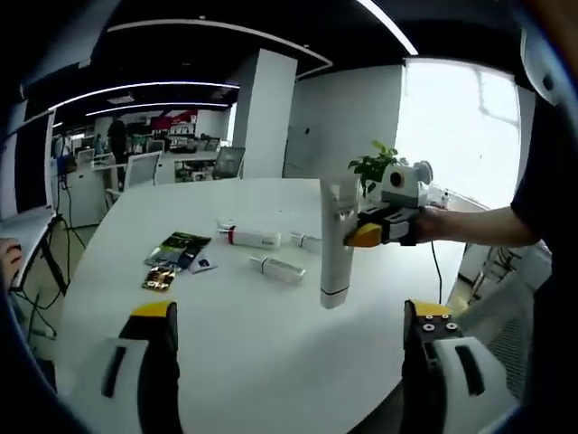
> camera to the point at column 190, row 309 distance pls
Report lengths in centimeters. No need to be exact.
25
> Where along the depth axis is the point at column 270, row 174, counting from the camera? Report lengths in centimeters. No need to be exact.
313
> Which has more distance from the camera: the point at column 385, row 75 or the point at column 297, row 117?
point at column 297, row 117
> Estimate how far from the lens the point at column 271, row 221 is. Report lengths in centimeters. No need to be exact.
62
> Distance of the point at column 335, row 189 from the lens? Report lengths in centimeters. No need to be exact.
20
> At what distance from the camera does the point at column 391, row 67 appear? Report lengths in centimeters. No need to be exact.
189
